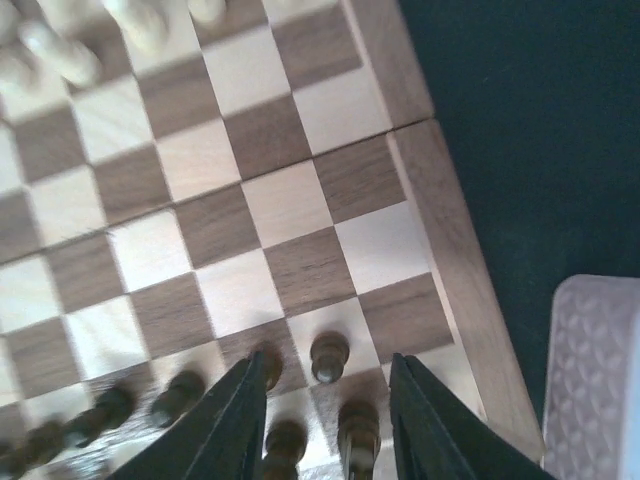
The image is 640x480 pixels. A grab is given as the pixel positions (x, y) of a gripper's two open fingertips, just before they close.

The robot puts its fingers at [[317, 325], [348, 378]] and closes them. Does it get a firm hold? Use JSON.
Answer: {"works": true}

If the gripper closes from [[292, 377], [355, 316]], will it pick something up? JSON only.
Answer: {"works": true}

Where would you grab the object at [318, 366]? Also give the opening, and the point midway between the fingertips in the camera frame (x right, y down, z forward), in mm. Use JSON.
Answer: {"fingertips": [[308, 323], [351, 383]], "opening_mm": 28, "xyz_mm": [5, 43, 152]}

